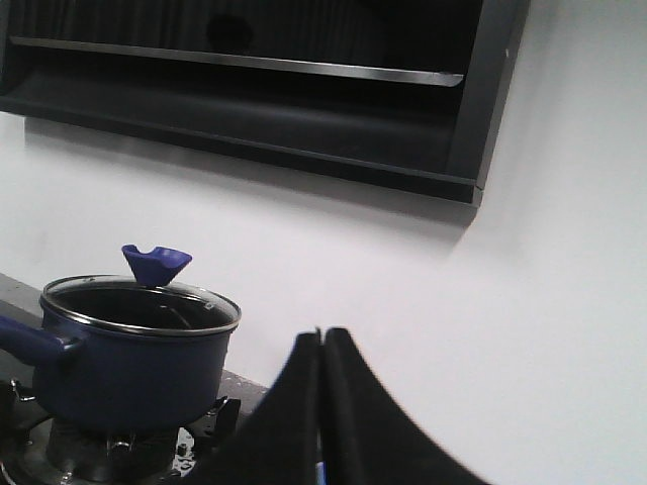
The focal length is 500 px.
(1) does point (152, 59) exceed 1.7 m in distance from the camera
Reply YES or NO.
Solution: NO.
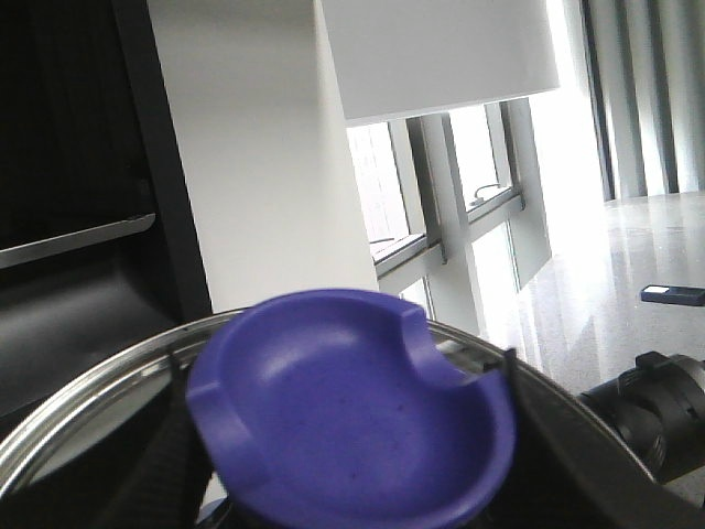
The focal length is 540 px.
(2) does point (212, 191) exceed 0.3 m in distance from the camera
Reply YES or NO.
Solution: YES.
